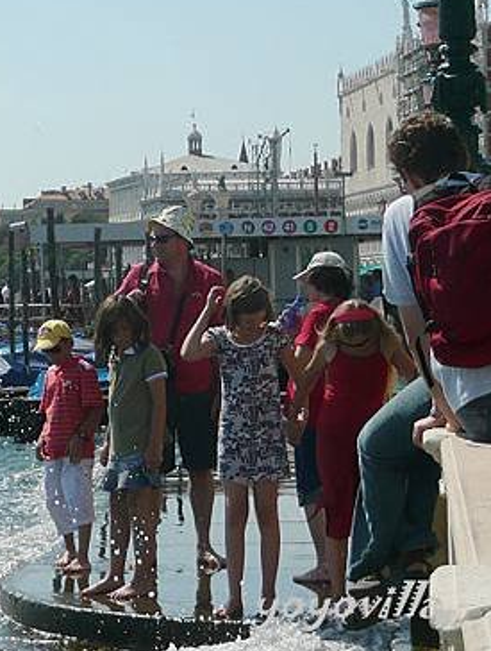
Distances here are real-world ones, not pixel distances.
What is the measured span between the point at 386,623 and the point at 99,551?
2822 mm

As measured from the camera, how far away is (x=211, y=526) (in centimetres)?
965

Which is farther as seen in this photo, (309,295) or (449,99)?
(449,99)

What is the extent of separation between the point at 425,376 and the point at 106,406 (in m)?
4.27

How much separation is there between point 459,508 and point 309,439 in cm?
357

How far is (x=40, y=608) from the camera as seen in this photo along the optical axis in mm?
8121

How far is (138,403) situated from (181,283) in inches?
22.8

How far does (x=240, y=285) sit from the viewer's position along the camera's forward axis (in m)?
7.39

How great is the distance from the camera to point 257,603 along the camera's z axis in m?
7.58

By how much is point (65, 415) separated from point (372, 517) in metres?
2.75

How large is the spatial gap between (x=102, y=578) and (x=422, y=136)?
3972 millimetres

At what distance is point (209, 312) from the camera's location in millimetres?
7624

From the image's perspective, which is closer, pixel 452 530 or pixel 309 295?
pixel 452 530

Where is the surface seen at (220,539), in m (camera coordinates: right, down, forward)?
(-0.12, 1.00, 9.23)

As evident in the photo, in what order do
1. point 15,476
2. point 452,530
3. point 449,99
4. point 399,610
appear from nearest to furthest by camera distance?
point 452,530 → point 399,610 → point 449,99 → point 15,476

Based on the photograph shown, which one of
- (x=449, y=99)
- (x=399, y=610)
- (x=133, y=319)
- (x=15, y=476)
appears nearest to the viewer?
(x=399, y=610)

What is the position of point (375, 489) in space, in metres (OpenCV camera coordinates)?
(0.41, 0.51, 6.15)

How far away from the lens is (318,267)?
7.51 meters

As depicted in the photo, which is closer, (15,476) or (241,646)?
(241,646)

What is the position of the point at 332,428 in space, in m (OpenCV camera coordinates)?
(0.32, 0.37, 7.21)

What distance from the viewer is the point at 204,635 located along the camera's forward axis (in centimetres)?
731

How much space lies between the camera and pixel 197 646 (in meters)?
7.33

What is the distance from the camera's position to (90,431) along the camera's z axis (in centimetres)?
871
